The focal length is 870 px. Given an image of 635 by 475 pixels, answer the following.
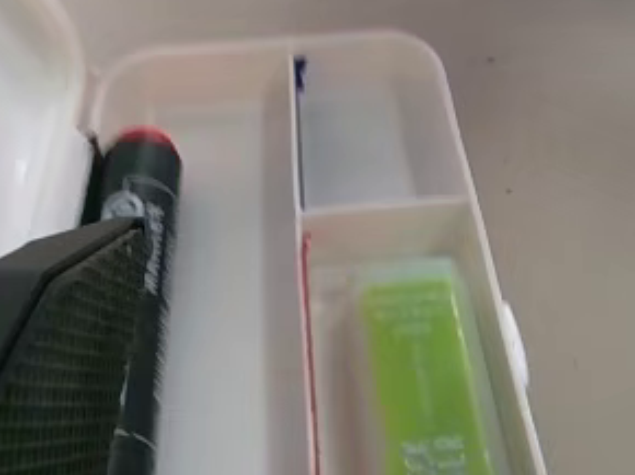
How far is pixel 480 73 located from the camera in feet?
0.79

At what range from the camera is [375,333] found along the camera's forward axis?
169 mm

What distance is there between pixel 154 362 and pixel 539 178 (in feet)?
0.34

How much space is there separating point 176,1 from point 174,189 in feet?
0.33

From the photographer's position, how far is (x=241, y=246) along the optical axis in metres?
0.20

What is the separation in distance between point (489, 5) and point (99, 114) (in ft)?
0.41

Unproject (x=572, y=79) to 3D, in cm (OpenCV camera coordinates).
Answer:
(7.1, -4.4, 23.6)

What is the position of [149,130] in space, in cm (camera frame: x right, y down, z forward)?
(-3.9, -2.5, 20.4)

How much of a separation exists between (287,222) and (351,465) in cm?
6.3

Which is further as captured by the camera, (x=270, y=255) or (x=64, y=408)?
(x=270, y=255)

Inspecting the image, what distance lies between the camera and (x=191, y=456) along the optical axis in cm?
16.8

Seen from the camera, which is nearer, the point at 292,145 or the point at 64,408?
the point at 64,408

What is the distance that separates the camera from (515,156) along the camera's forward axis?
0.712ft

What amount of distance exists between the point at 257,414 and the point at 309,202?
5.7 centimetres

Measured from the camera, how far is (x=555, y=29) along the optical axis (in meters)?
0.25

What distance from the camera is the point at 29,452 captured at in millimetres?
71

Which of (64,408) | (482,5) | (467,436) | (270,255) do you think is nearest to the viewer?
(64,408)

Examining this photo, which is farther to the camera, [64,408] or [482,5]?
[482,5]

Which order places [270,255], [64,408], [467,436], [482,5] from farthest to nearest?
[482,5] → [270,255] → [467,436] → [64,408]

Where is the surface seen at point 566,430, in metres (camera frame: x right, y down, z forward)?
(0.049, 0.038, 0.169)

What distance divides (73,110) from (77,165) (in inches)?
0.56

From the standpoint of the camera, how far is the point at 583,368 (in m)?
0.18

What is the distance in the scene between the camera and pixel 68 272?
8.2 centimetres
